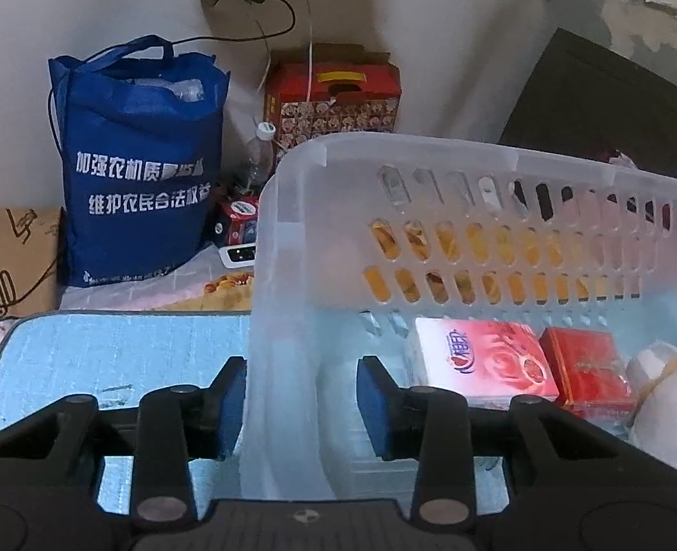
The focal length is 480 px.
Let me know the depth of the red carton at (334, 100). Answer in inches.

Approx. 32.3 inches

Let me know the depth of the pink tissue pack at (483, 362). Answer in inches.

Approx. 8.8 inches

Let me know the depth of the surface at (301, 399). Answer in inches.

Approx. 4.2 inches

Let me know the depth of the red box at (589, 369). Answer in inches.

Approx. 8.3 inches

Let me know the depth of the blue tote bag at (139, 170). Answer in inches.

Approx. 23.8 inches

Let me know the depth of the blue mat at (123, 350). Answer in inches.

Approx. 9.7 inches

